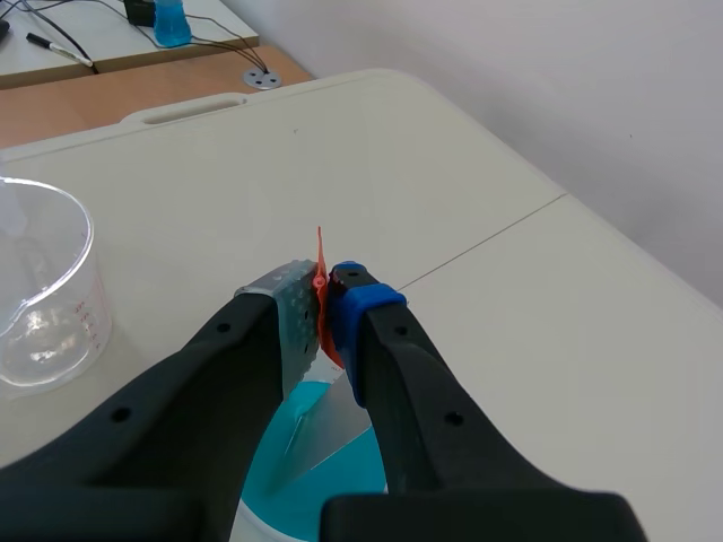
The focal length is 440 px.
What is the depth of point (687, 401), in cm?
31.8
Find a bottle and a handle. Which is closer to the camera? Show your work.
Bottle: pixel (172, 28), depth ≈ 84.1 cm
Handle: pixel (192, 107), depth ≈ 43.3 cm
Comparison: 43.3 < 84.1
Closer: handle
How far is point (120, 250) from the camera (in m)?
0.312
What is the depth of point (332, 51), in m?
0.832
